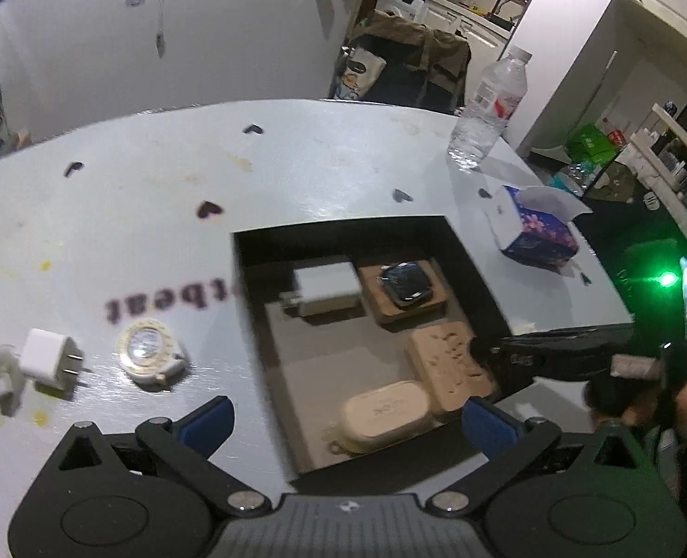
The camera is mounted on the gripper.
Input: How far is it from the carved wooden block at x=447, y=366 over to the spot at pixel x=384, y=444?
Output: The spot at pixel x=384, y=444 lies at a distance from the carved wooden block at x=447, y=366 of about 0.093 m.
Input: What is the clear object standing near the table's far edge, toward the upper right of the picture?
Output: It is a clear plastic bottle.
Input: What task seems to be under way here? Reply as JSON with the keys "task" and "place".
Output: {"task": "sorting or packing small items into an open box", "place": "white table"}
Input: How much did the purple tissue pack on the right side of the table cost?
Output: Can't tell from the photo.
